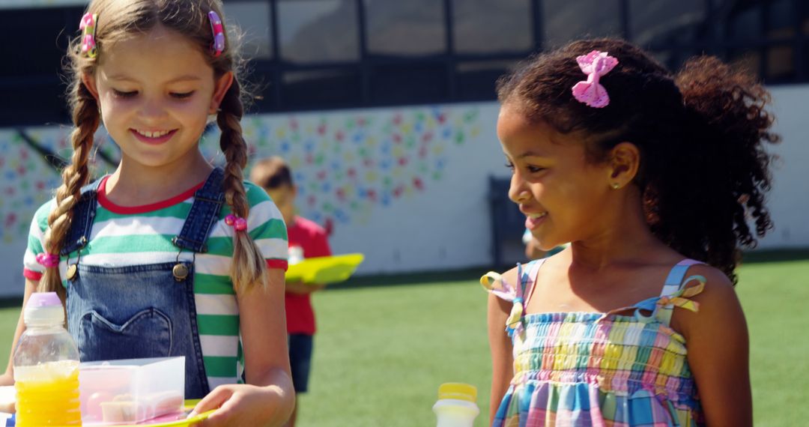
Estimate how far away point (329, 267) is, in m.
5.000
